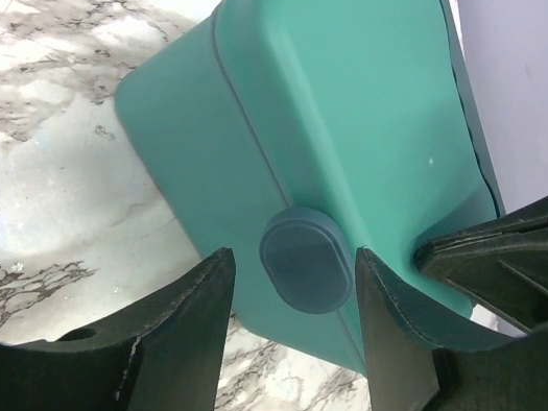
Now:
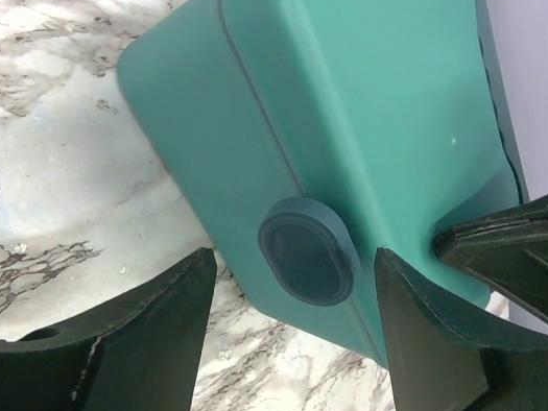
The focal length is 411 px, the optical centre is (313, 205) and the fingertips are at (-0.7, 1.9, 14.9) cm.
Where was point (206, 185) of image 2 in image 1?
[198, 205]
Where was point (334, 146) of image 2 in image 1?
[319, 166]
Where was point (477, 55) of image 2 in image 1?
[451, 83]
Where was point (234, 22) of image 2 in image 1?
[227, 53]
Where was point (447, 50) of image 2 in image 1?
[422, 78]
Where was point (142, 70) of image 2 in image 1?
[139, 98]
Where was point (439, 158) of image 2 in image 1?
[418, 177]
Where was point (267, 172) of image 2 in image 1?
[258, 192]
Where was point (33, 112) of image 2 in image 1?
[34, 137]
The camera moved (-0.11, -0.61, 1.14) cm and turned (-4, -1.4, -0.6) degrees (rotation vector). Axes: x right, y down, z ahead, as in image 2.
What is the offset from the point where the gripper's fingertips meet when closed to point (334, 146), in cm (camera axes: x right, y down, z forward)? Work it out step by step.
Match in image 1: (319, 166)
Lens distortion: small
Without the rotation = (319, 166) rotated by (4, 1.4, 0.6) degrees = (330, 137)
Shift in y = 137 - 146 = -9 px, too small to triangulate
Estimated depth ≈ 15.3 cm
Right of the camera = (x - centre x) × depth / focal length = (334 - 313) × 15.3 / 411 = 0.8 cm
Down from the camera = (y - centre y) × depth / focal length = (146 - 205) × 15.3 / 411 = -2.2 cm
Offset = (right, down, depth) - fingertips = (0.8, -2.2, 15.3) - (-0.7, 1.9, 14.9) = (1.5, -4.1, 0.4) cm
If I closed now, would that point be between the fingertips? no
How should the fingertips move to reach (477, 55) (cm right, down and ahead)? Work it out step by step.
Match in image 1: (451, 83)
Lens distortion: small
Without the rotation = (451, 83) rotated by (4, 1.4, 0.6) degrees = (467, 51)
Shift in x = 467 - 477 = -10 px
Pixels from centre = 467 - 313 = 154 px
Depth = (focal length × move right - pixels from centre × move ahead) / shift = (411 × (-0.11) - 154 × 1.14) / (-10) = (-45.21 - 175.56) / (-10) = -220.77 / (-10) = 22.1 cm
Right of the camera = (x - centre x) × depth / focal length = (477 - 313) × 22.1 / 411 = 8.8 cm
Down from the camera = (y - centre y) × depth / focal length = (55 - 205) × 22.1 / 411 = -8.1 cm
Offset = (right, down, depth) - fingertips = (8.8, -8.1, 22.1) - (-0.7, 1.9, 14.9) = (9.5, -10.0, 7.2) cm
If I closed now, would that point be between the fingertips? no
